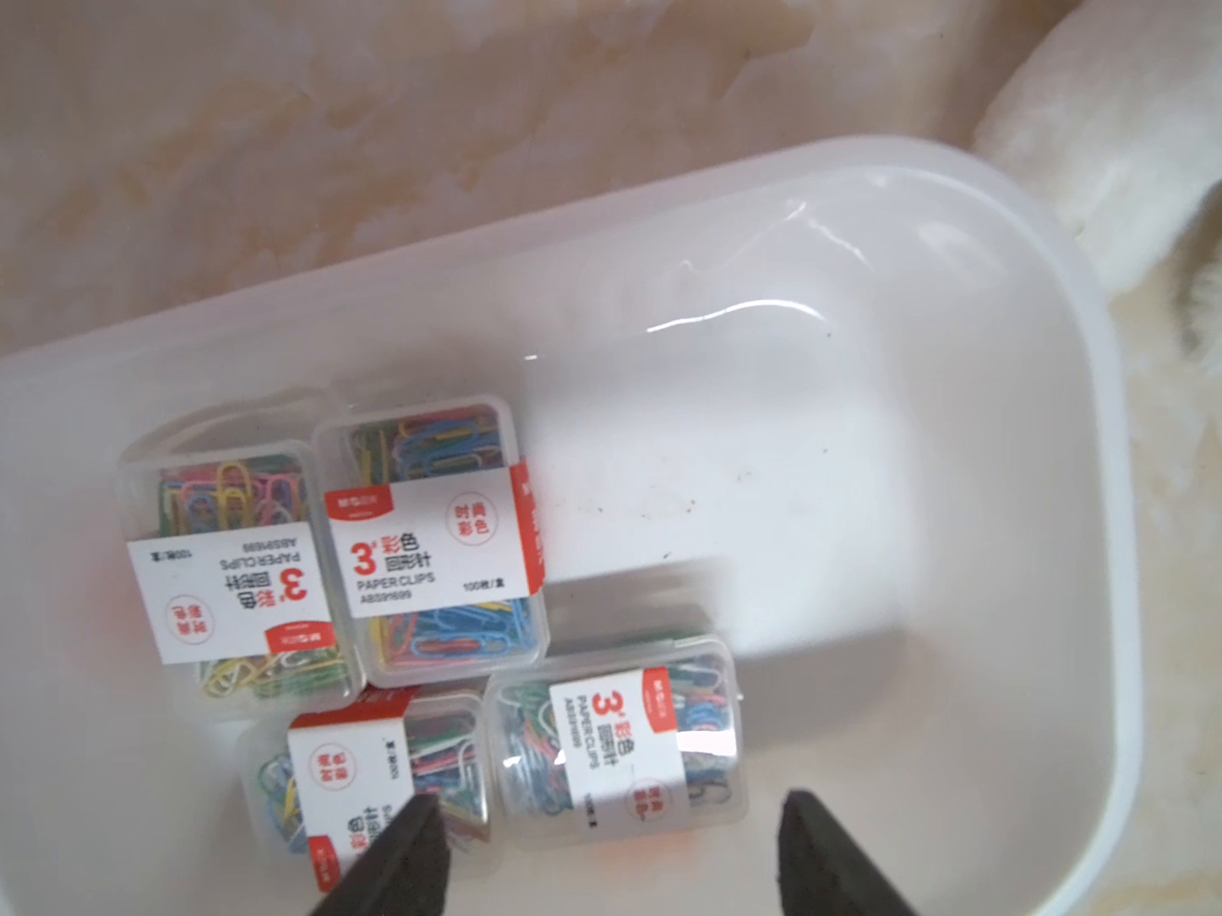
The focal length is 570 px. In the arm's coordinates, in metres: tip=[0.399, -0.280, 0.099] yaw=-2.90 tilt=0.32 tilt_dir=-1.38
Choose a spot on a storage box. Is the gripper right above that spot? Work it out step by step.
Storage box: pixel (1061, 613)
Spot straight below the gripper: (602, 666)
Error right in the image: about 0.102 m
Error up in the image: about 0.022 m
Image right, in the arm's axes = (cos(yaw), sin(yaw)) = (cos(-2.90), sin(-2.90)) = (-0.971, -0.239)
Image up, in the arm's axes = (-sin(yaw), cos(yaw)) = (0.239, -0.971)
Move = error right * image right + error up * image up = 0.102 * (-0.971, -0.239) + 0.022 * (0.239, -0.971) = (-0.094, -0.046) m
Goal = tip + move = (0.399, -0.280) + (-0.094, -0.046) = (0.305, -0.326) m
Distance to move = sqrt((-0.094)^2 + (-0.046)^2) = 0.105 m
Lined up (within 0.02 m)? 0.105 >= 0.02, so no
